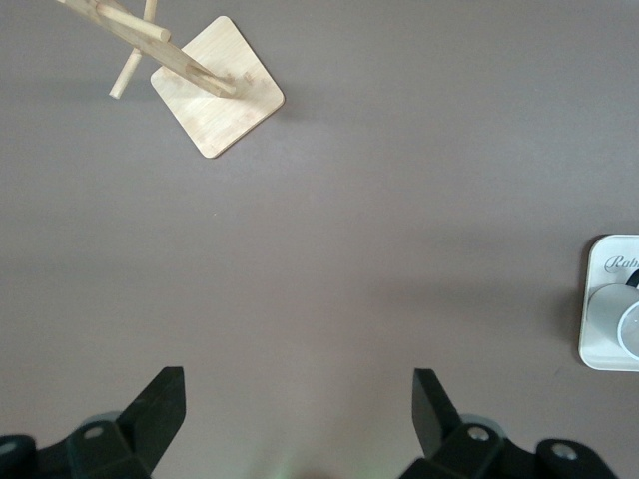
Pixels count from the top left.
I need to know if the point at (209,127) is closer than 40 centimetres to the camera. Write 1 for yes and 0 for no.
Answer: 0
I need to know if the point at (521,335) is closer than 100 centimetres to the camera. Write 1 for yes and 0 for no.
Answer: 1
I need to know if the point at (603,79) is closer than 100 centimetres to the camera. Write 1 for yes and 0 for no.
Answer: 1
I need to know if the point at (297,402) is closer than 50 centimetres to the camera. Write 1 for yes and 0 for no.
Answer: 0
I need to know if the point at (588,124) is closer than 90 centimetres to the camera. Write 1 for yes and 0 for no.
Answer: 1
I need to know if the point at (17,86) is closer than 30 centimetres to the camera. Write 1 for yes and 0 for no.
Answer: 0
